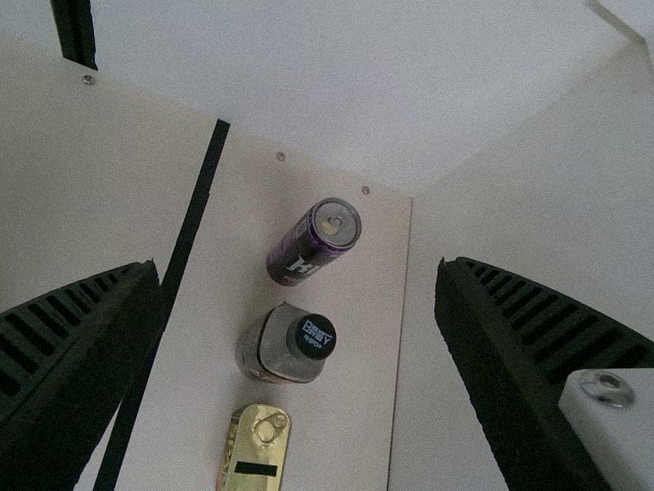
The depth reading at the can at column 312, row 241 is 39.3 centimetres.
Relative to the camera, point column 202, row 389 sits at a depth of 43.4 centimetres.
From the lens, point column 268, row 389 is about 46.3 centimetres away.
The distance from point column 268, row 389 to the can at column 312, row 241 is 19.1 centimetres.
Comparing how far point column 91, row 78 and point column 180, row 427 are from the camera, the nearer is point column 180, row 427.
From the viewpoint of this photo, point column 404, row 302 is 58.1 centimetres away.
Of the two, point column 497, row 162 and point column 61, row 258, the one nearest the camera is point column 61, row 258.
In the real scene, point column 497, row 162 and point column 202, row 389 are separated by 43.2 centimetres, point to point.
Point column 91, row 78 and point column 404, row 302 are 50.7 centimetres apart.
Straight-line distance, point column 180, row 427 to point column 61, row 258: 21.6 centimetres.
